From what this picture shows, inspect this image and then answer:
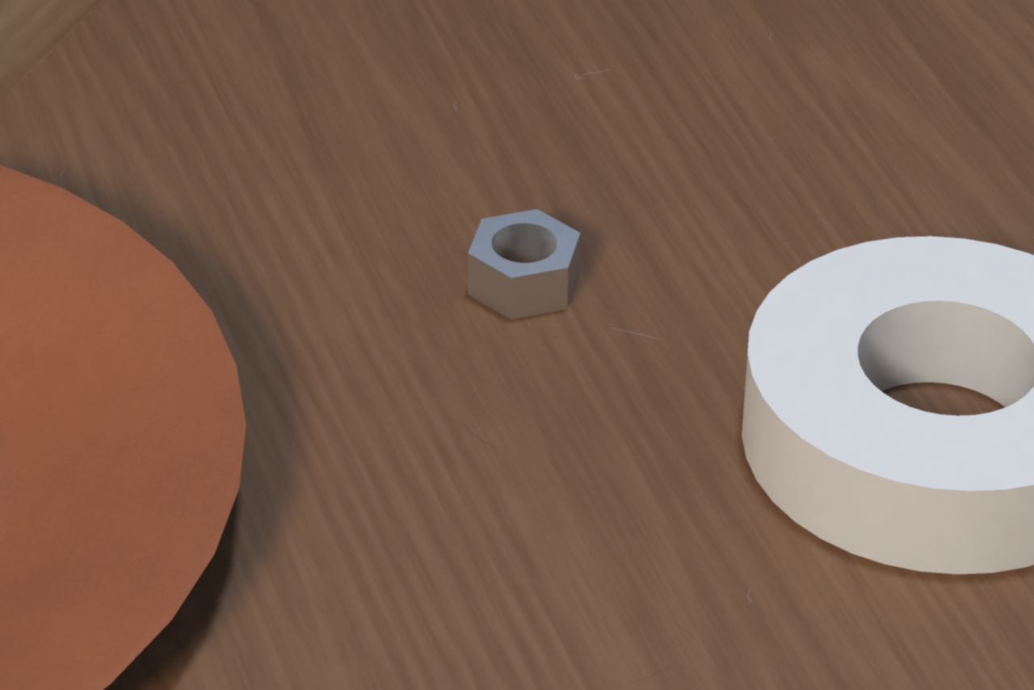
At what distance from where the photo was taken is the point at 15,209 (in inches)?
21.82

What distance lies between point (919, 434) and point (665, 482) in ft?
0.154

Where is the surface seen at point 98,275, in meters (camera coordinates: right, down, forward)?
(-0.077, -0.013, 0.540)

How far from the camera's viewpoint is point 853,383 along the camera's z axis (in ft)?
1.673

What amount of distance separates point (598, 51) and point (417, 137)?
0.050m

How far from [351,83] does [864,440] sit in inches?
6.51

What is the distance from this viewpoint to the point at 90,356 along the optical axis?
20.72 inches

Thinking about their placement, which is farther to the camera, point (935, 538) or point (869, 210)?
point (869, 210)

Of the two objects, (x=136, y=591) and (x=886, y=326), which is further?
(x=886, y=326)

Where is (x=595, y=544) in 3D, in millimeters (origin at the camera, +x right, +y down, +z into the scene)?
(14, 34, 505)

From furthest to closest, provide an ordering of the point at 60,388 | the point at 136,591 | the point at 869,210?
the point at 869,210
the point at 60,388
the point at 136,591

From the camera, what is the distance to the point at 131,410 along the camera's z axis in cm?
51.4

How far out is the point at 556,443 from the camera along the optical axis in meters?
0.526

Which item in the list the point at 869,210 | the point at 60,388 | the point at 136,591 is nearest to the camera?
the point at 136,591

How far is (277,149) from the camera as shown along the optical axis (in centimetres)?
59.6

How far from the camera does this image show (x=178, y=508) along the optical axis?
1.607 feet

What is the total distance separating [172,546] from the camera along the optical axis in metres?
0.482

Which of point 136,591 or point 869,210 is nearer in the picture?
point 136,591

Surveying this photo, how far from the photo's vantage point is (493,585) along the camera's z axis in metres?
0.497

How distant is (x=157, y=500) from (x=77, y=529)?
0.047 ft

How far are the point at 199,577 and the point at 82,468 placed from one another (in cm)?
2.9

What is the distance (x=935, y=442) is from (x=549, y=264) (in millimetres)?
89

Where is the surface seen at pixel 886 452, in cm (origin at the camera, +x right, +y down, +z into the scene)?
(6.2, 1.8, 49.6)
